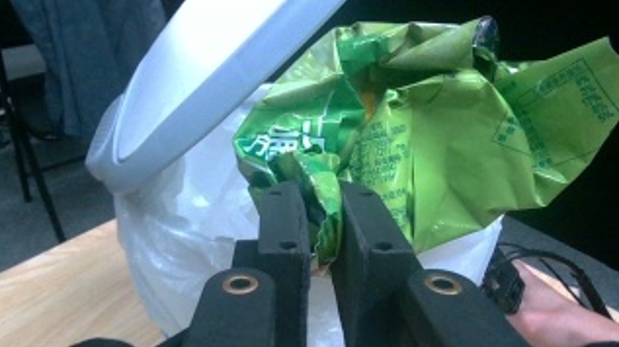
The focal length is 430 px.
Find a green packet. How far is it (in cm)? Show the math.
Pixel: (399, 112)
Opposite edges: (428, 23), (454, 238)
Size in the image = √((454 − 428)² + (238 − 23)²) = 217 px
Real size ≈ 6.6 cm
Depth = focal length × real size ÷ size in the image = 430 × 6.6 ÷ 217 = 13.1 cm
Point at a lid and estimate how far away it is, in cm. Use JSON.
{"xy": [250, 14], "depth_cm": 15.2}
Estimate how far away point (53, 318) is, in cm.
43.5
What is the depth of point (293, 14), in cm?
13.4
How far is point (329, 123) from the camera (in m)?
0.12
